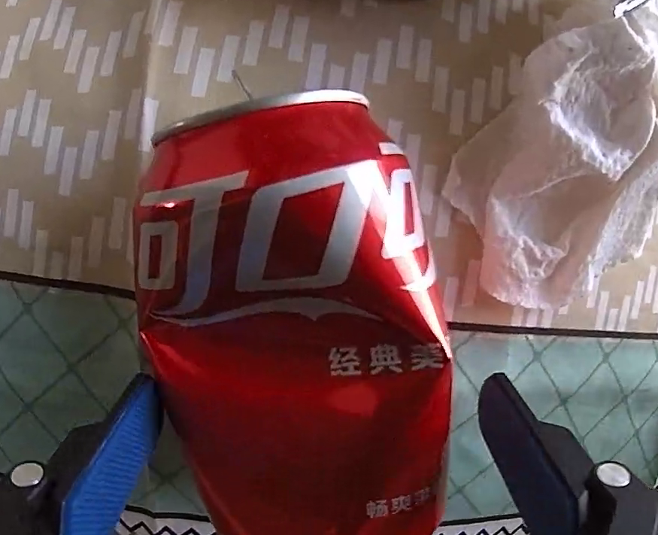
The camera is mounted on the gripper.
**depth of pixel column 352, row 305
No need to be exact.**
9 cm

**depth of pixel column 563, row 399
No need to be exact.**
16 cm

**depth of pixel column 429, row 101
No need to be exact.**
14 cm

**depth of pixel column 447, row 354
No need to be exact.**
9 cm

**depth of pixel column 265, row 325
No need to be exact.**
9 cm

**depth of pixel column 222, row 138
No need to be exact.**
8 cm

**From the camera, how far is pixel column 498, row 48? No need to be exact.**
14 cm

**Distance, pixel column 498, row 48 to pixel column 265, row 325? No need to be exact.**
12 cm

